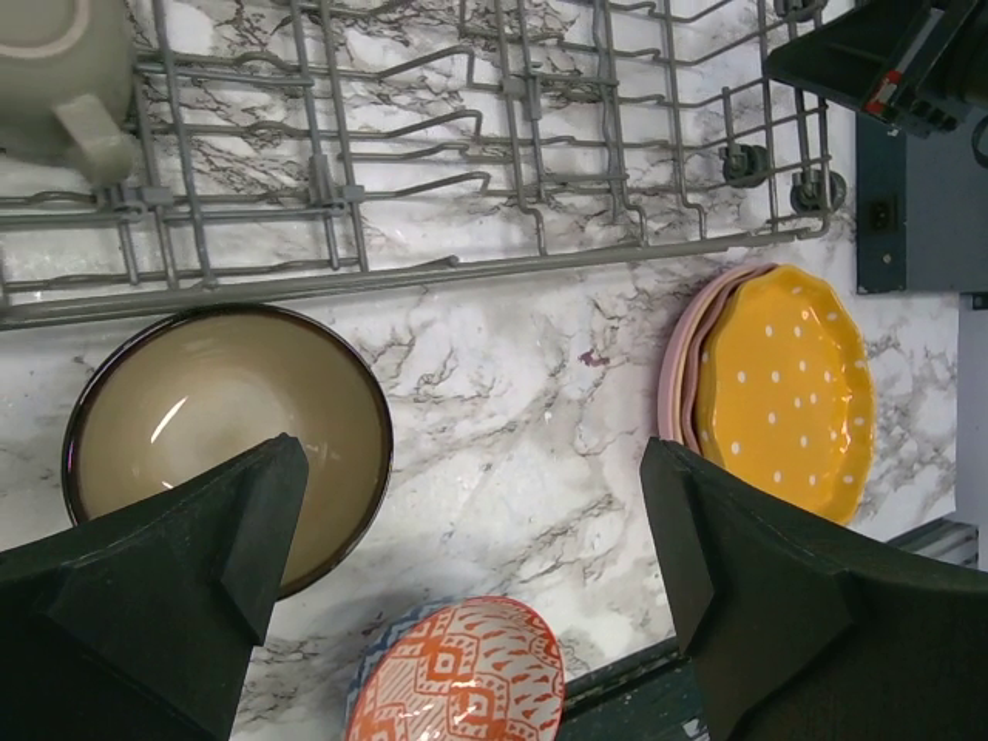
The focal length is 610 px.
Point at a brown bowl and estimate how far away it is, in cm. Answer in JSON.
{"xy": [218, 378], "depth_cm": 26.1}
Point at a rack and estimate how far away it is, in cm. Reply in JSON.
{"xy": [399, 142], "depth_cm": 30.9}
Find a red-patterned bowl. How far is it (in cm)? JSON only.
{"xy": [474, 675], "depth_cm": 33.2}
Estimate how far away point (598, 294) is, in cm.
38.9
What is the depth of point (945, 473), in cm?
70.6
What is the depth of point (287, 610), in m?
0.288
